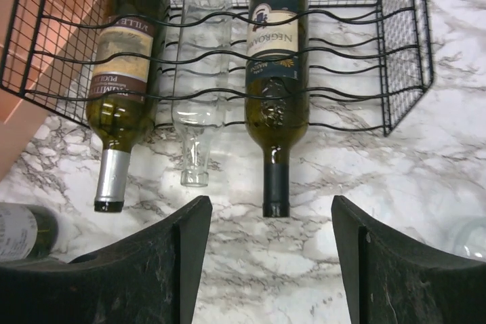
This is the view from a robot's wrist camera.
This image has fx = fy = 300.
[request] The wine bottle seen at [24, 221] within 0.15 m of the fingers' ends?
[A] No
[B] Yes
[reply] [A]
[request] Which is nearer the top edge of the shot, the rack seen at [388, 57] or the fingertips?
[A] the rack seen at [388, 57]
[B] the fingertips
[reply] [A]
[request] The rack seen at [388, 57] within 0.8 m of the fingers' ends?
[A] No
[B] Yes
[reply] [B]
